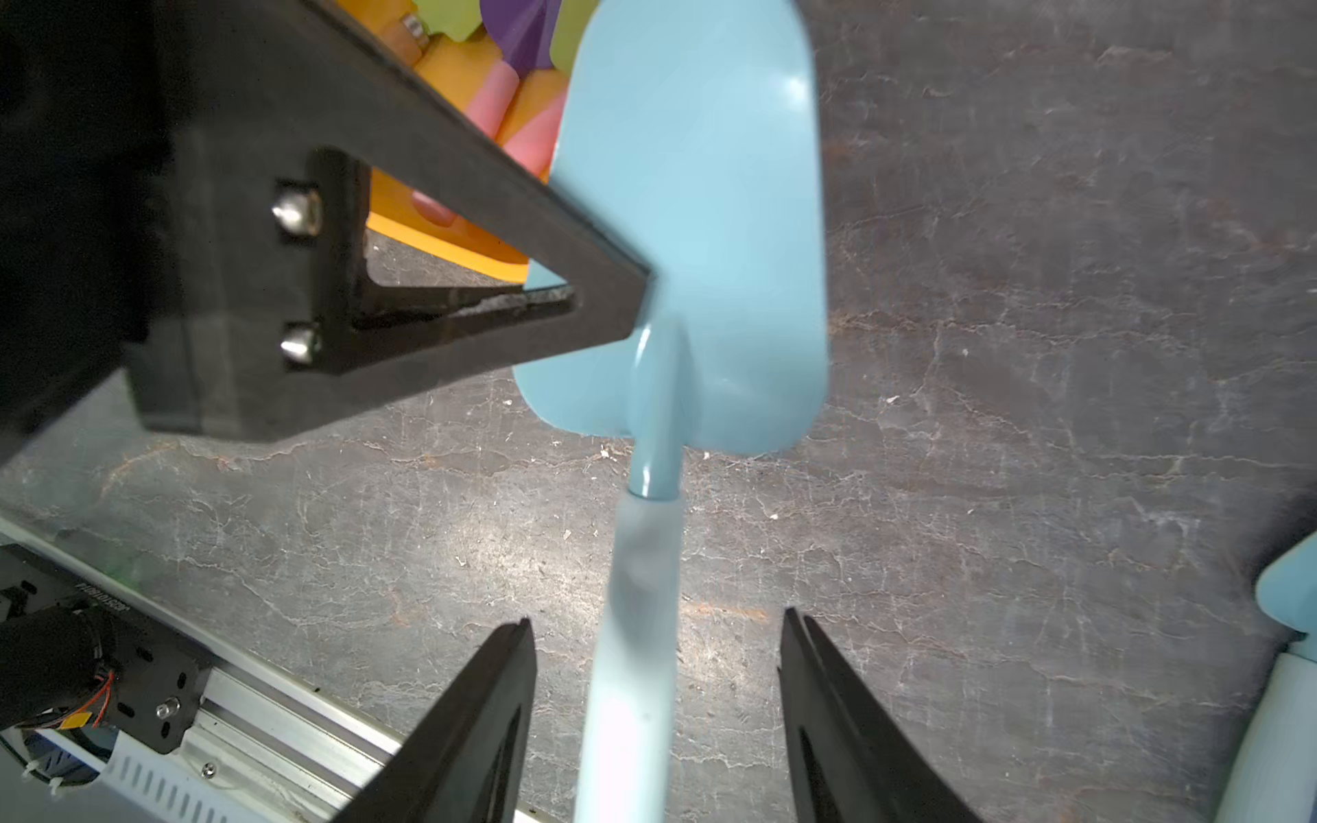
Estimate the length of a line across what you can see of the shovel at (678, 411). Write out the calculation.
Physical size ≈ 7.0 cm
Endpoints: (535, 411), (816, 411)
Size in pixels = 816 − 535 = 281 px
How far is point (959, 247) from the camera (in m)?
0.271
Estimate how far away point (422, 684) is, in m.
0.308
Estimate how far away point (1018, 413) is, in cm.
26.4
